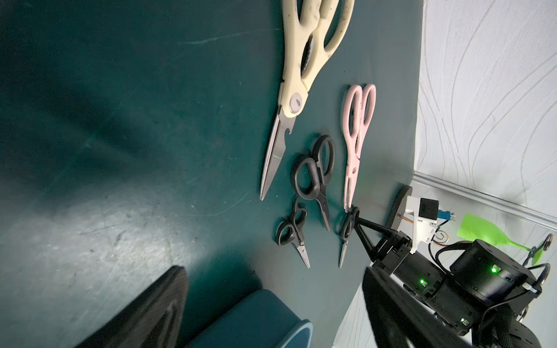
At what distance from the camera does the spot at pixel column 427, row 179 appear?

78.3 cm

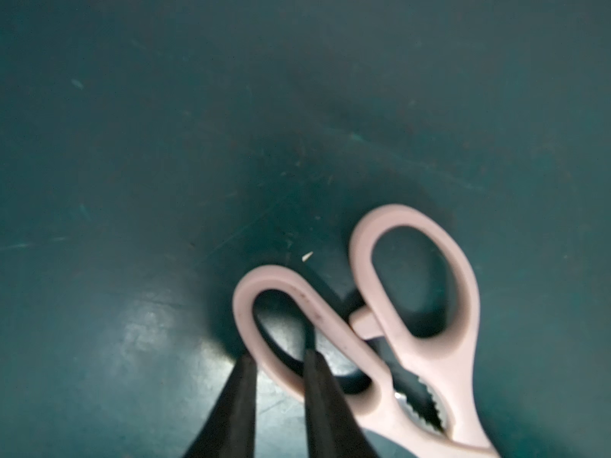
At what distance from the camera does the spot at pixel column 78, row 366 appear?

8.7 cm

